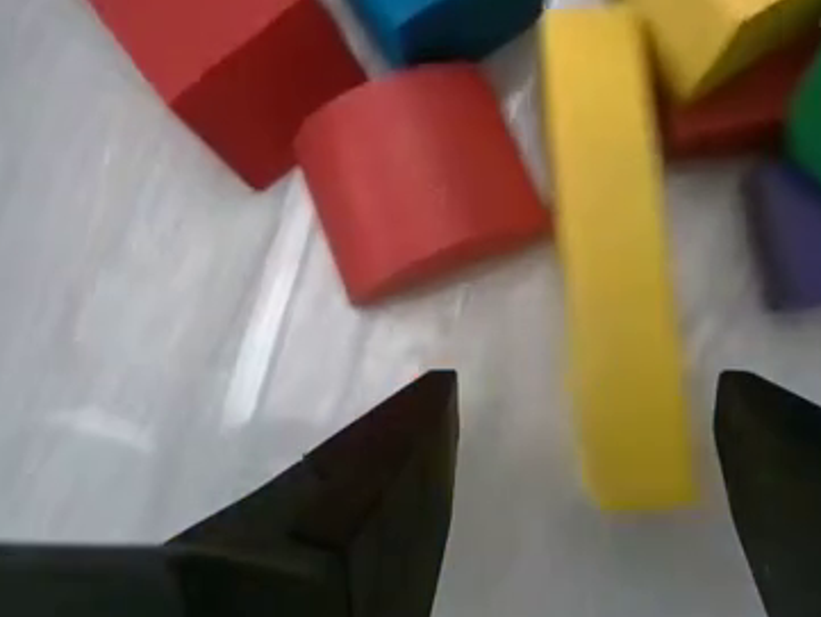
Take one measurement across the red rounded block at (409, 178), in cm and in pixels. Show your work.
Physical size: about 3.5 cm
Endpoints: (316, 215), (515, 138)
Size in pixels = sqrt((515 - 316)^2 + (215 - 138)^2) = 213 px
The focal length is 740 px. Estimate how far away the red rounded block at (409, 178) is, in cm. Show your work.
Depth = focal length * physical size / size in pixels = 740 * 3.5 / 213 = 12.2 cm
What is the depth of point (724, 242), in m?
0.135
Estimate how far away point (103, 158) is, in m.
0.137
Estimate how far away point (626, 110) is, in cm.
11.1
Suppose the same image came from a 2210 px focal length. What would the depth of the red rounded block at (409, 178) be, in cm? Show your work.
Depth = focal length * physical size / size in pixels = 2210 * 3.5 / 213 = 36.3 cm
